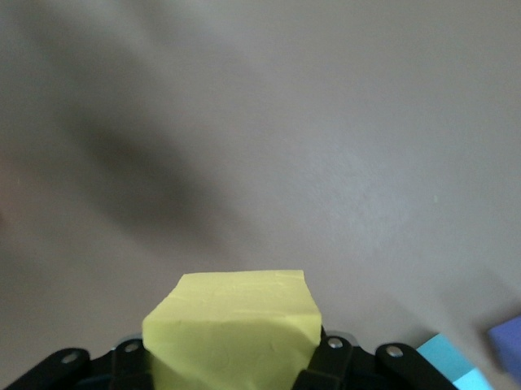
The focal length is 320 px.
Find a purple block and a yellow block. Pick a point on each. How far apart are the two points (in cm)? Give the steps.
Purple block: at (505, 336), depth: about 33.0 cm
Yellow block: at (229, 331), depth: about 10.7 cm
Offset across the image: about 28.8 cm
Depth offset = 33.0 - 10.7 = 22.3 cm
Distance = sqrt(offset across the image^2 + depth offset^2) = sqrt(28.8^2 + 22.3^2) = 36.4 cm
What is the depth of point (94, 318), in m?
0.335
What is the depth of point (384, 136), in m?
0.318
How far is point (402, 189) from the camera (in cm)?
32.5
